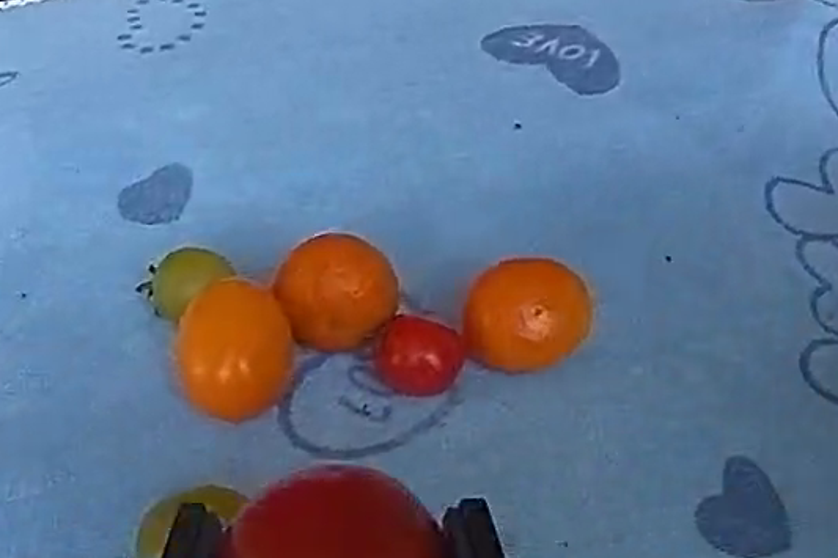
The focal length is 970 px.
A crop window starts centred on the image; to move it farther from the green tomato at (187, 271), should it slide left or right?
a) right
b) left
a)
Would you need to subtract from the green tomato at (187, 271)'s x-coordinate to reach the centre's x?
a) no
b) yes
a)
